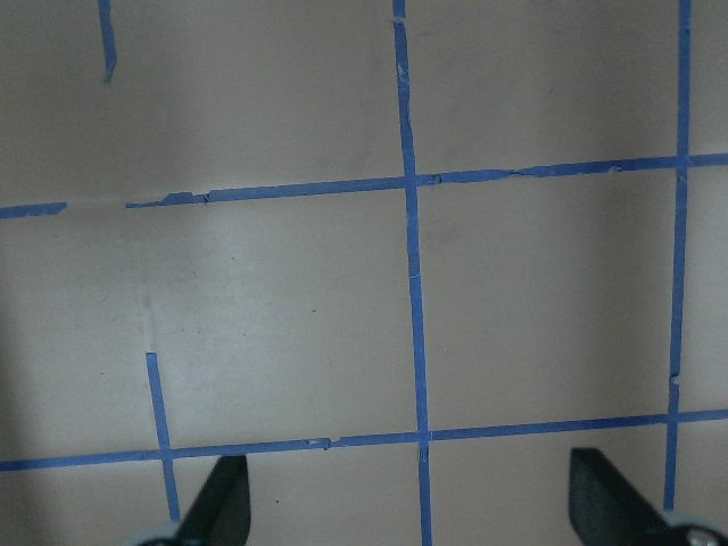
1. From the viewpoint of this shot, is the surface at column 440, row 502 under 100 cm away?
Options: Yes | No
Yes
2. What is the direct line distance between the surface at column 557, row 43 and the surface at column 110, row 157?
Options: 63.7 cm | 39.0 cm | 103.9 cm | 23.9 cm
39.0 cm
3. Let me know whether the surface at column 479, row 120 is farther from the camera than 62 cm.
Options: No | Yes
No
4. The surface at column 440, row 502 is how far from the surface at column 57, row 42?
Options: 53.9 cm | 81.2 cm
53.9 cm
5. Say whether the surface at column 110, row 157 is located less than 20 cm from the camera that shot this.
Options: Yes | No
No
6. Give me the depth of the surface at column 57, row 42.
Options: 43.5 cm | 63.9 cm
43.5 cm
